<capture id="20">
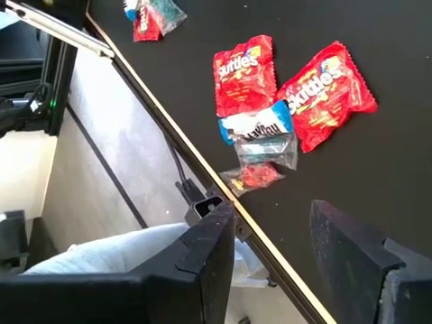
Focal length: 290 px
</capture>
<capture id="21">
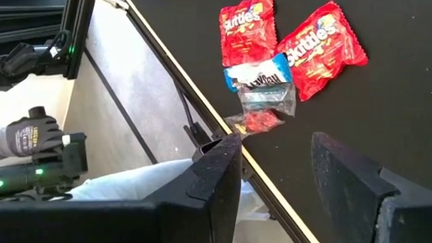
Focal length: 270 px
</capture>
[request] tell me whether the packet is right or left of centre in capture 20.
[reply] Right.
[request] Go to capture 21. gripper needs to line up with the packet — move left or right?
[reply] Right.
